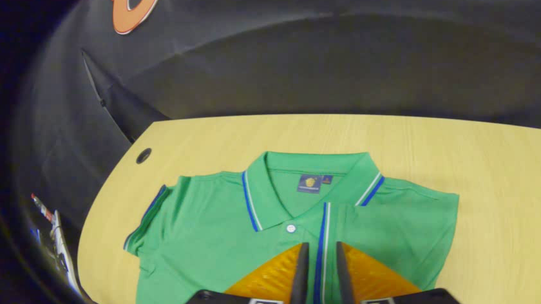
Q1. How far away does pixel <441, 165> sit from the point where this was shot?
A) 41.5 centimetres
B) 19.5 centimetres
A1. B)

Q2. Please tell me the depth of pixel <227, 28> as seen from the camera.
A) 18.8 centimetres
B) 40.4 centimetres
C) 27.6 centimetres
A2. C)

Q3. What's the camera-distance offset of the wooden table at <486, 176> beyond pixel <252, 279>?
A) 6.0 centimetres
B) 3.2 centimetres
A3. A)

